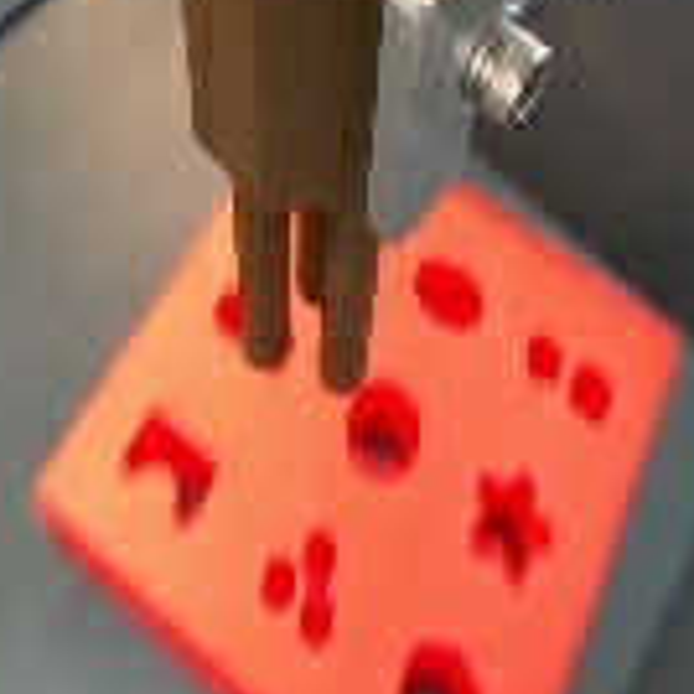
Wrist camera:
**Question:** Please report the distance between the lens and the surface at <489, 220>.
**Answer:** 18 inches

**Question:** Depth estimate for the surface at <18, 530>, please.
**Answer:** 16 inches

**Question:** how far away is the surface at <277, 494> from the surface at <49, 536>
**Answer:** 5 inches

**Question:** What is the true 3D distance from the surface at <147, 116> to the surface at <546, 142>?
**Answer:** 10 inches

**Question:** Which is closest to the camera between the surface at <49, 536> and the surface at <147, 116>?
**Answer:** the surface at <49, 536>

